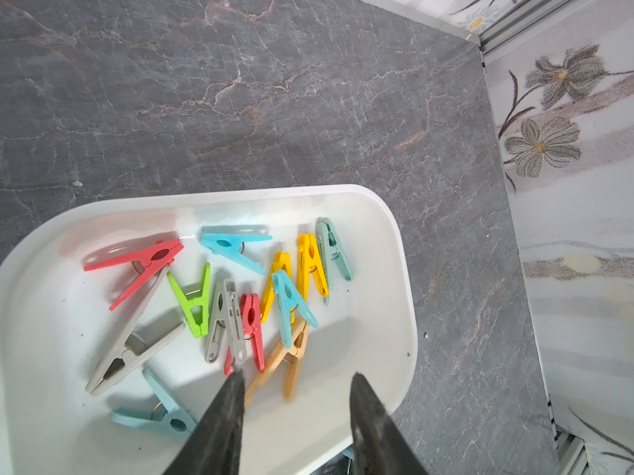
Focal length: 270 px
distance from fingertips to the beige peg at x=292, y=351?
13.0 centimeters.
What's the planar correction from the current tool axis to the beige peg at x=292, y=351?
0.2 centimeters to the left and 9.2 centimeters down.
